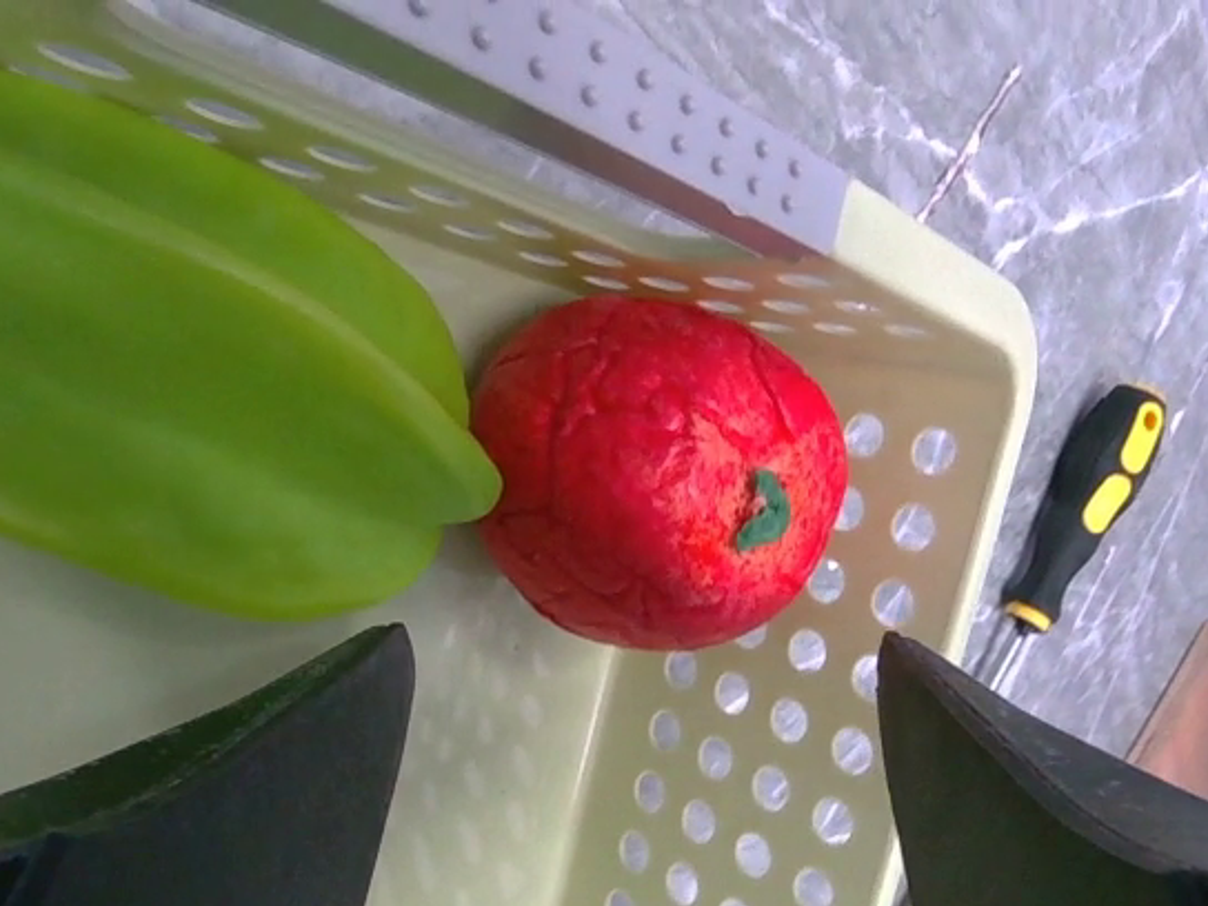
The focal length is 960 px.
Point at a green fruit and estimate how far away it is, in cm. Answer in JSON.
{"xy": [76, 311], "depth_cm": 10.0}
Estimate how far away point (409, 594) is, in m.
0.187
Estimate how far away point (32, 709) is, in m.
0.146
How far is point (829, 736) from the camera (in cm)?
19.0
